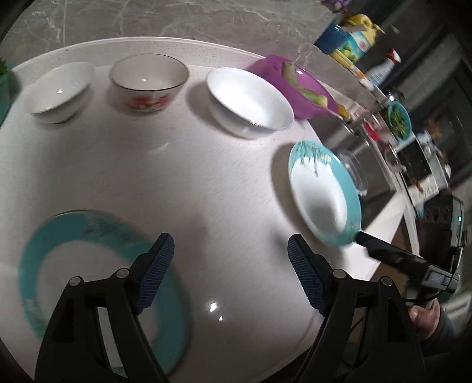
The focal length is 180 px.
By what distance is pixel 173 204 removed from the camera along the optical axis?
0.224 meters

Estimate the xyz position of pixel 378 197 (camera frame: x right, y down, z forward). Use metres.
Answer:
(0.768, 0.018, 0.729)

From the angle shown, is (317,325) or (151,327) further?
(317,325)

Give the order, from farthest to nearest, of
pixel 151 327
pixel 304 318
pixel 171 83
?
1. pixel 171 83
2. pixel 304 318
3. pixel 151 327

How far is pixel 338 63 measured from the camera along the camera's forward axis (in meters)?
0.397

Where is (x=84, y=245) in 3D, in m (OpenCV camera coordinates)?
(-0.167, 0.059, 0.150)

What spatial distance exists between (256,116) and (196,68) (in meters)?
0.198

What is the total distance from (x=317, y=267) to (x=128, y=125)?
11.62 inches

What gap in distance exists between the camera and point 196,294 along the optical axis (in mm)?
191

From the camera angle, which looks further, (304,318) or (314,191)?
(314,191)

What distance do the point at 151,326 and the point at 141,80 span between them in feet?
1.338

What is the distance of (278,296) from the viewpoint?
23.5 centimetres

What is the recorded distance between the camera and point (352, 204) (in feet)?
1.192

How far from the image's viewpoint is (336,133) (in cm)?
68.3

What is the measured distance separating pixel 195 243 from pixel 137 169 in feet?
0.407

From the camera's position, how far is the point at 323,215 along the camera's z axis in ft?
1.122

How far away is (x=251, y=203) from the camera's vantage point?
0.912 ft
